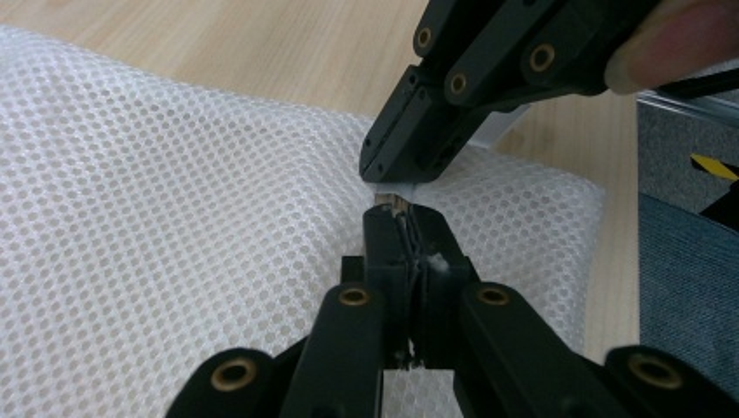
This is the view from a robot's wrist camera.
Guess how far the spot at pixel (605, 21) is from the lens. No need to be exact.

0.06 meters

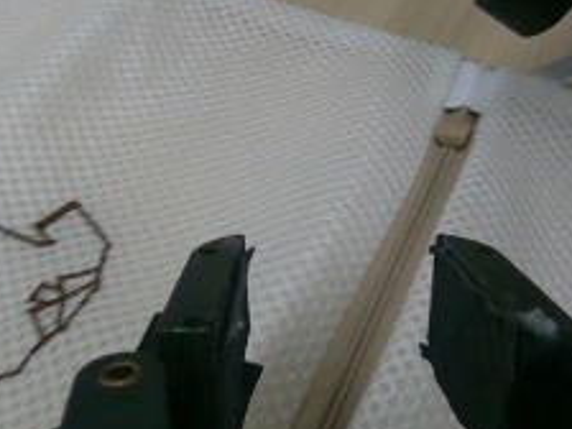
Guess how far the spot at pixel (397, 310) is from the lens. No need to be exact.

0.16 meters

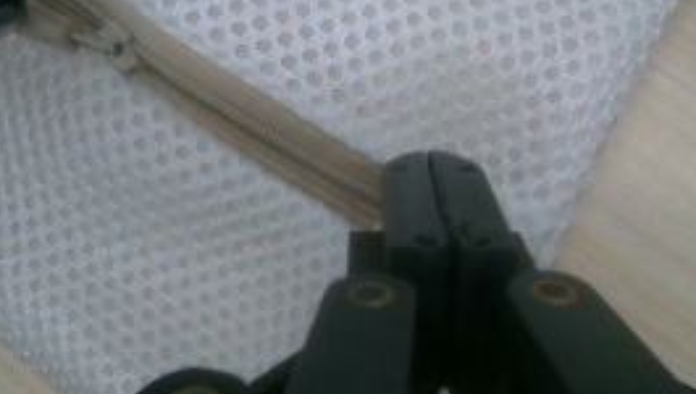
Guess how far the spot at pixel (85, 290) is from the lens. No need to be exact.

0.12 meters

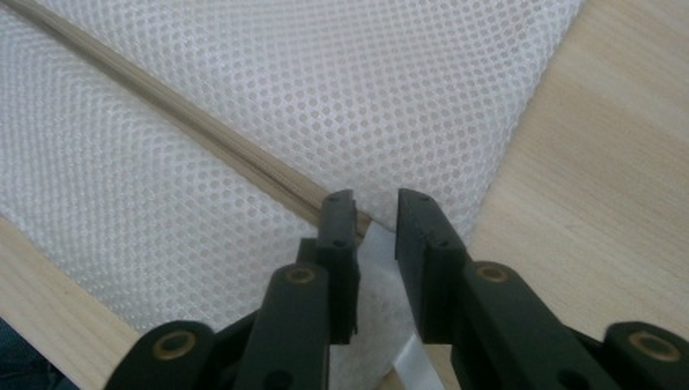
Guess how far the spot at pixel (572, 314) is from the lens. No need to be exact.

0.12 meters

